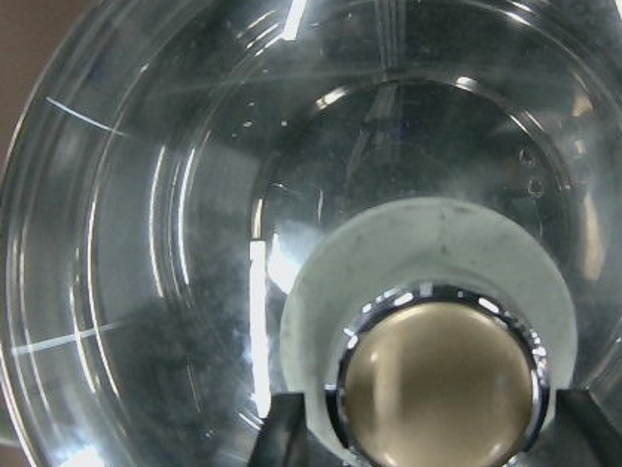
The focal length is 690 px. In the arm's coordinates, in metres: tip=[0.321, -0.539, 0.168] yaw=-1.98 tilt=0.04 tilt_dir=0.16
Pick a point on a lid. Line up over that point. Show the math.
Lid: at (396, 76)
Going straight down, the gripper lands at: (430, 430)
Error right in the picture ≈ -0.007 m
Error up in the picture ≈ 0.091 m
Picture right, in the arm's axes = (cos(yaw), sin(yaw)) = (cos(-1.98), sin(-1.98)) = (-0.398, -0.917)
Picture up, in the arm's axes = (-sin(yaw), cos(yaw)) = (0.917, -0.398)
Move = error right * picture right + error up * picture up = -0.007 * (-0.398, -0.917) + 0.091 * (0.917, -0.398) = (0.086, -0.030) m
Goal = tip + move = (0.321, -0.539) + (0.086, -0.030) = (0.407, -0.569) m
Distance to move = sqrt(0.086^2 + (-0.030)^2) = 0.091 m
Lined up to begin with (within 0.02 m)? 0.091 >= 0.02, so no
